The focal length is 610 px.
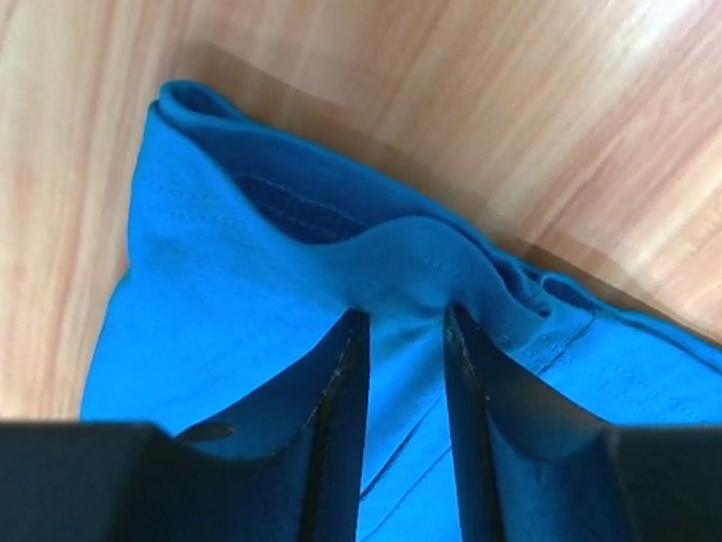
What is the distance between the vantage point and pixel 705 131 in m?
0.111

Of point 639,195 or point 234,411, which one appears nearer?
point 234,411

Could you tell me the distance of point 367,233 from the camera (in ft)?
0.432

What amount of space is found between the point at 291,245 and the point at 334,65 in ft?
0.130

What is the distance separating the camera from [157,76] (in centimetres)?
12.7

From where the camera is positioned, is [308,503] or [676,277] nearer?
[308,503]

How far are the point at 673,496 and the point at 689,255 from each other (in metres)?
0.113

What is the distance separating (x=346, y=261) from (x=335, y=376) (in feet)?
0.133

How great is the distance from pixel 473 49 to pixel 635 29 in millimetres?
29

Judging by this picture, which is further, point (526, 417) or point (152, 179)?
point (152, 179)

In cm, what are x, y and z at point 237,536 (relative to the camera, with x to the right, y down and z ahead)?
(-1.0, 2.2, 5.2)

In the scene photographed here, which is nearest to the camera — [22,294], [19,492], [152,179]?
[19,492]

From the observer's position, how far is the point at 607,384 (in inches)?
5.92

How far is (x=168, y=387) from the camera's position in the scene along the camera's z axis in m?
0.175

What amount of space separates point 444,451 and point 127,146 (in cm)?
11.6

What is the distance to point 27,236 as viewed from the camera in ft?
0.527

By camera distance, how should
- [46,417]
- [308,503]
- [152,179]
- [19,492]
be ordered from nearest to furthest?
[19,492]
[308,503]
[152,179]
[46,417]

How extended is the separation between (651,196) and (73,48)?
0.123m

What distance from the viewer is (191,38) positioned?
0.121 m

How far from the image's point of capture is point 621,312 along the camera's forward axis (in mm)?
138

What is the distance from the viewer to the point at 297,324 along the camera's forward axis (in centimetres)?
15.3

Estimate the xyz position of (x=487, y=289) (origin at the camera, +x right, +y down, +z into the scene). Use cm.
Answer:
(2.8, 0.4, 13.6)

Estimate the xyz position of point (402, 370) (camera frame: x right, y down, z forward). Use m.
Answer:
(0.011, 0.025, 0.157)
